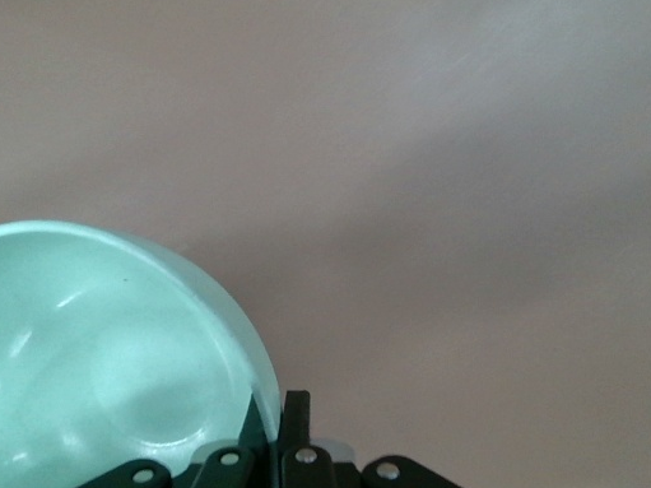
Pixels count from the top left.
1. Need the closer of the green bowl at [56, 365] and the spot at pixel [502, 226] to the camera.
the green bowl at [56, 365]
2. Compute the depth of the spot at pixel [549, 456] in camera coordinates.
38.0 centimeters
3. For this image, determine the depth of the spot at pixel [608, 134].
34.1 centimeters
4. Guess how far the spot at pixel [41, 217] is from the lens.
38.9 centimeters
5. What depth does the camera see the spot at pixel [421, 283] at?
36.7 centimeters
